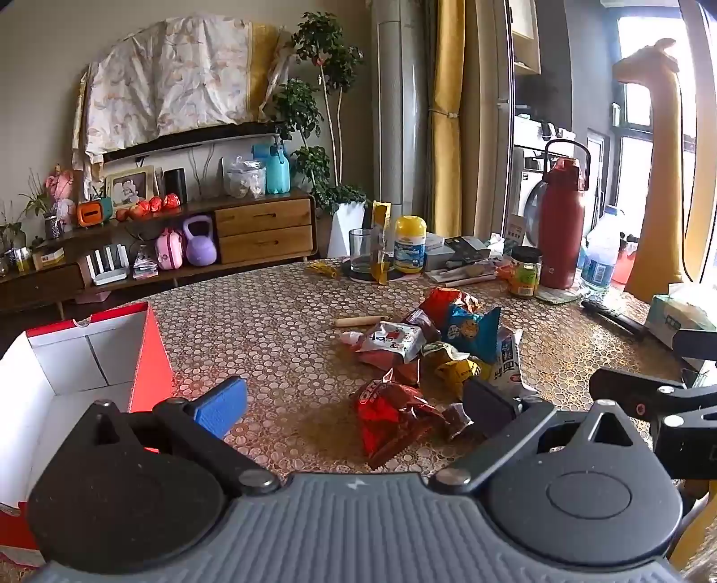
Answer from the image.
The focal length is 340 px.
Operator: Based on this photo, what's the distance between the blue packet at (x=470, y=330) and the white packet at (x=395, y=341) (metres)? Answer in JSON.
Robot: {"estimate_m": 0.092}
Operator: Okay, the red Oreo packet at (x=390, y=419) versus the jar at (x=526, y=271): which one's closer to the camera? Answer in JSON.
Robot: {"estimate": "red Oreo packet"}
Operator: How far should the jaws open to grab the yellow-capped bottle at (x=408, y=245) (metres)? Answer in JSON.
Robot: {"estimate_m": 0.060}
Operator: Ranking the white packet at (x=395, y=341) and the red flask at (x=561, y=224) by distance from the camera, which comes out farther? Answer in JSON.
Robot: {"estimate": "red flask"}
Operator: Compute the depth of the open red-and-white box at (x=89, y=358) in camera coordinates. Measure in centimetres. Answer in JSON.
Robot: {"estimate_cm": 32.4}
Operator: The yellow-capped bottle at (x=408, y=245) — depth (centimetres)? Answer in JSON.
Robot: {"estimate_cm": 63.8}
